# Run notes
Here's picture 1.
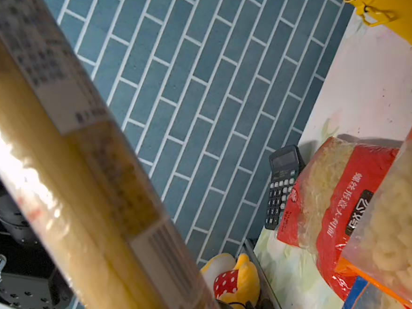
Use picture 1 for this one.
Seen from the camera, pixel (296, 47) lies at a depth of 0.674 meters.
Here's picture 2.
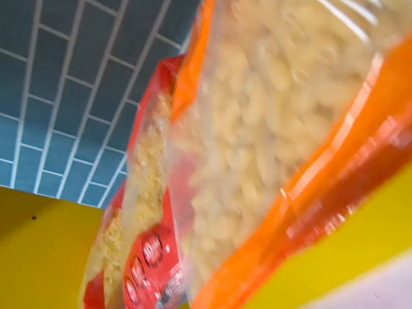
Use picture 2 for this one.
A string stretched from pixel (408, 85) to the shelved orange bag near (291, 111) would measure 0.044 meters.
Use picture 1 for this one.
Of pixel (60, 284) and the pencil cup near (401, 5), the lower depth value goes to pixel (60, 284).
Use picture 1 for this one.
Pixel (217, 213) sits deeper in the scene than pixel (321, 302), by 0.326 meters.
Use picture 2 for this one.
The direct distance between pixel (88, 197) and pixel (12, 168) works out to 0.146 meters.
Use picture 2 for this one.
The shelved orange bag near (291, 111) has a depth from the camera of 0.119 meters.
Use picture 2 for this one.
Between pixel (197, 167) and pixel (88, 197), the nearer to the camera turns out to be pixel (197, 167).
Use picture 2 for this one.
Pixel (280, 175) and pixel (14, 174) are 0.683 meters apart.
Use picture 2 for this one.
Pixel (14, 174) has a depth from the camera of 0.686 meters.
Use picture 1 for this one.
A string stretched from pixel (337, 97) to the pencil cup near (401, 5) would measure 0.224 meters.
